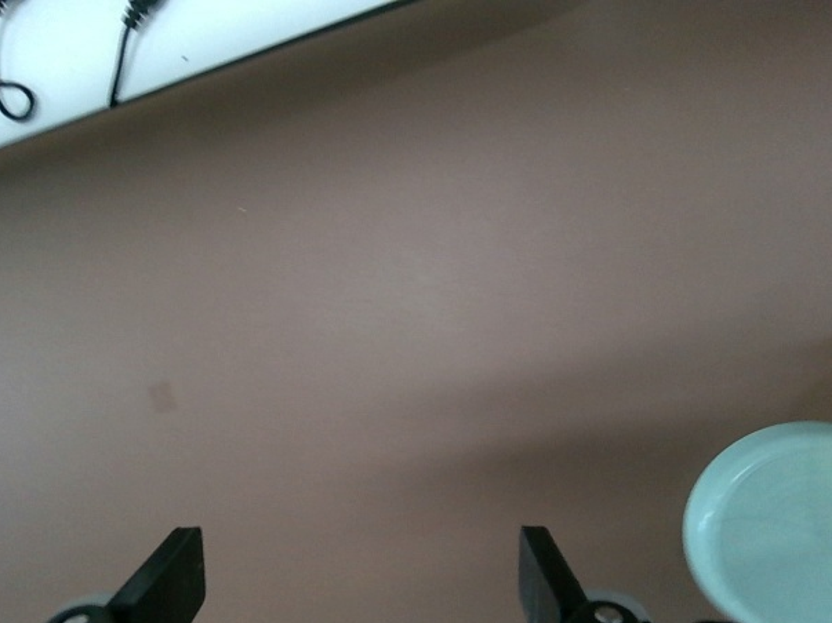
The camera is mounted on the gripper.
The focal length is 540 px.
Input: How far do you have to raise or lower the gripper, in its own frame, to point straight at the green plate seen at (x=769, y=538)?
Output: 116 mm down.
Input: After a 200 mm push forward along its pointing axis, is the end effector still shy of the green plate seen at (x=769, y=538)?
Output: Yep.
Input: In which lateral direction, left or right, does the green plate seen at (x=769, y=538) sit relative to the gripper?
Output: Right.
